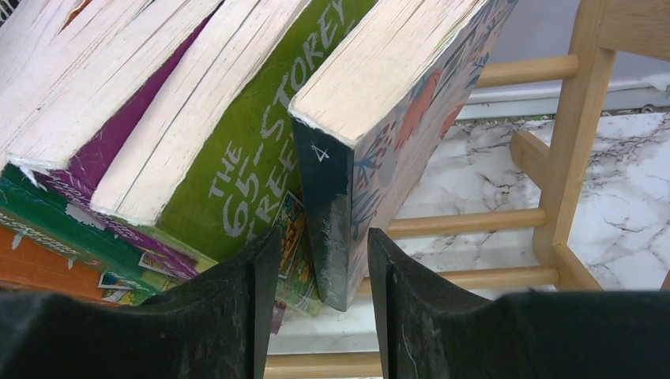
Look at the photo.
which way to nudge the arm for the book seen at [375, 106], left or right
right
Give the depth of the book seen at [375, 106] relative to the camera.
93 mm
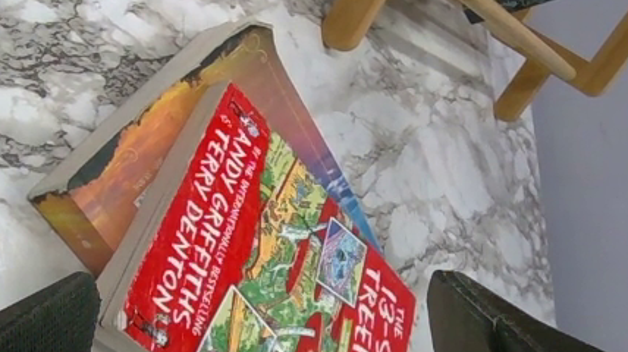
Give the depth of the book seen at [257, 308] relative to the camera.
290 mm
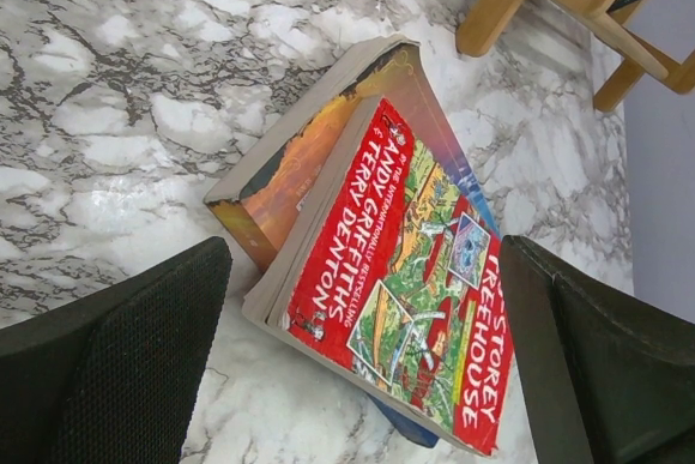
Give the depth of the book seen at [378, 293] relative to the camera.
259 mm
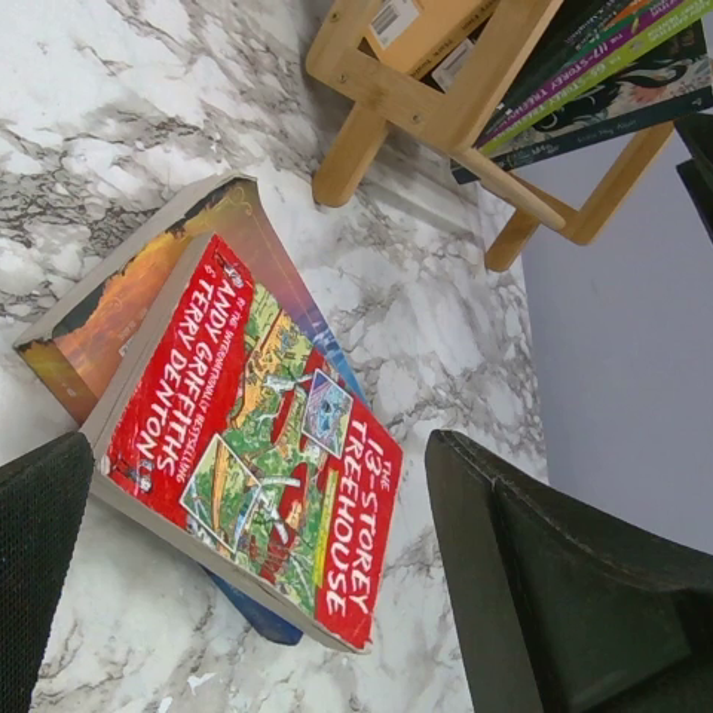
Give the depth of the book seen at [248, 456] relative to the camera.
299 mm
